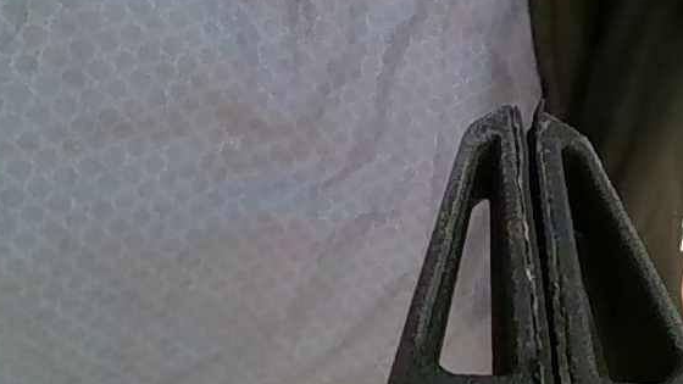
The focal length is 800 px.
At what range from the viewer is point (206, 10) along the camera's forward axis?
0.277 meters

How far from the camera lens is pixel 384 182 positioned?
32.0 cm

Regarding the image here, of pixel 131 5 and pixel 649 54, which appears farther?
pixel 649 54

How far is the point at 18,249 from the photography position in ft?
0.861

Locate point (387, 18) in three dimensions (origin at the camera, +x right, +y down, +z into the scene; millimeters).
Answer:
(18, -68, 311)

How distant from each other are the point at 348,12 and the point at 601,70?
0.126m

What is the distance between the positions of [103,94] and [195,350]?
10.4 cm

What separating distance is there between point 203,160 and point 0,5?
78 millimetres

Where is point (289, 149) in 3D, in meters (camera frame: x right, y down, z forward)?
(-0.018, -0.016, 0.298)

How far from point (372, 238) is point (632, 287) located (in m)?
0.234

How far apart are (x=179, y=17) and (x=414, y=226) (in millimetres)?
127

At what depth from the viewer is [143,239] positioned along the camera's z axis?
0.281 meters

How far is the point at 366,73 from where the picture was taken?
1.010 feet

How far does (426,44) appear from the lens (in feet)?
1.045

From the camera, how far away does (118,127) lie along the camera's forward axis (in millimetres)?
268

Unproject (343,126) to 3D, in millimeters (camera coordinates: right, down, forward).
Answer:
(1, -25, 306)

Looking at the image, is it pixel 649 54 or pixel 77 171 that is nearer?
pixel 77 171

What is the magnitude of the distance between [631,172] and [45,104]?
259 mm

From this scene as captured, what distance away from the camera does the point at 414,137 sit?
1.057ft

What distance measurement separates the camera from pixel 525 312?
0.087m
